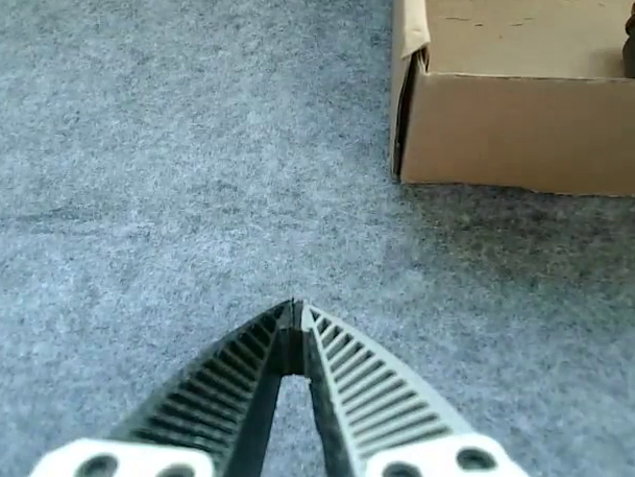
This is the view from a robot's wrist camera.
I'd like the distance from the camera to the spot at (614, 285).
Roughly 15.4 cm.
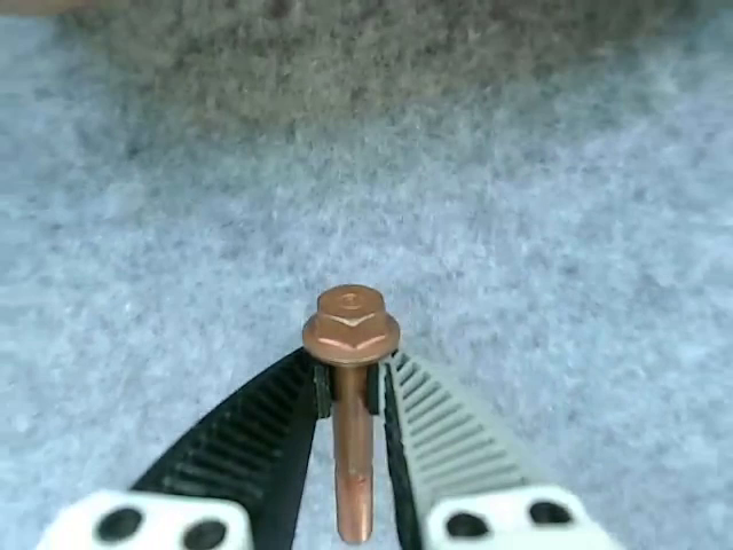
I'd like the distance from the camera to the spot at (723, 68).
Roughly 11.0 cm.
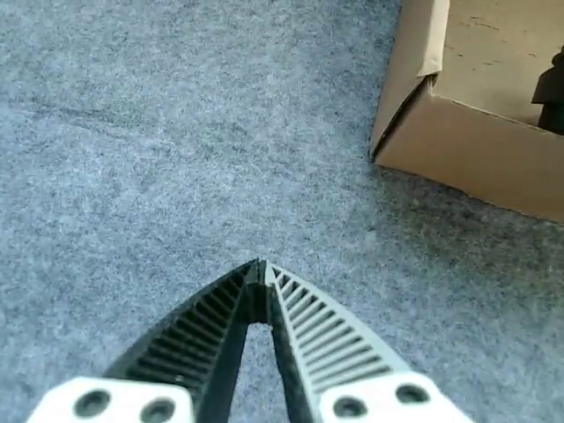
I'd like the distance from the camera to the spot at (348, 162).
Roughly 18.3 cm.
